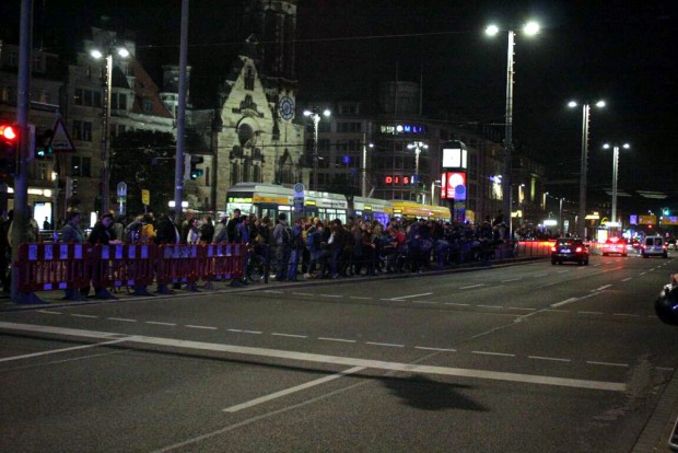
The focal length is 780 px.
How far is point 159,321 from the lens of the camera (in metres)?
13.6

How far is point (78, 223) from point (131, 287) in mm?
2104

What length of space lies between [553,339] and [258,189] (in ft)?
100

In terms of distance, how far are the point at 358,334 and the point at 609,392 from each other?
15.5ft

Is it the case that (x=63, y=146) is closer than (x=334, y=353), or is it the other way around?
(x=334, y=353)

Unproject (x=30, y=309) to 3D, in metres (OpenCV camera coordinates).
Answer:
(-5.93, 1.59, 14.99)

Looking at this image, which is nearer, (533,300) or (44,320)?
(44,320)

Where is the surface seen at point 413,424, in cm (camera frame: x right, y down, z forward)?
(67, 176, 695)

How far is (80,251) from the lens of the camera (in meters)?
16.5

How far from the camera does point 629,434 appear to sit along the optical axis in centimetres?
688

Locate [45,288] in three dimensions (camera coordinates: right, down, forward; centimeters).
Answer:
(-601, 126, 1598)

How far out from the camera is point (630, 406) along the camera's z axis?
7.99 m

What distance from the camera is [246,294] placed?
1952cm

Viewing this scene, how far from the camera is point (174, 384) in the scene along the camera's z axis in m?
8.33

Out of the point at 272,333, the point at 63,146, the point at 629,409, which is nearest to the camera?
the point at 629,409

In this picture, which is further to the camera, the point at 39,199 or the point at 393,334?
the point at 39,199

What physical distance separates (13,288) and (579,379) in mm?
11315

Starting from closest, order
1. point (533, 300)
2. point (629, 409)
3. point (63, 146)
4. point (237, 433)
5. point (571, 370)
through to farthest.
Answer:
point (237, 433) < point (629, 409) < point (571, 370) < point (63, 146) < point (533, 300)

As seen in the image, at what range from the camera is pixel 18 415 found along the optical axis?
6.93 meters

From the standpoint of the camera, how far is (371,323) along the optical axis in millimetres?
14008

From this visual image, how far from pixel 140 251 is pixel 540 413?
12.5 m

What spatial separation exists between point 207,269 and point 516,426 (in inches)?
560

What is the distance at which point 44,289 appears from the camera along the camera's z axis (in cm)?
1595
